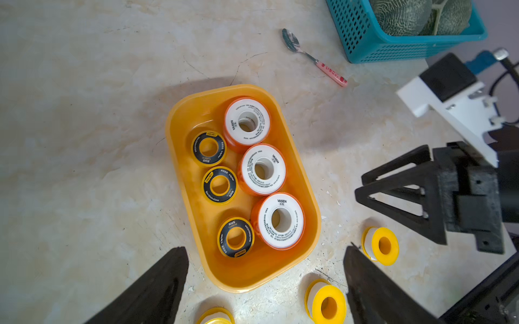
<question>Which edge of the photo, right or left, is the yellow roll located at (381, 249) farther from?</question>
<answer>left</answer>
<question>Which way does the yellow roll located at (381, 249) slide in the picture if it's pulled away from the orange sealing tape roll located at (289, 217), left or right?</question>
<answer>right</answer>
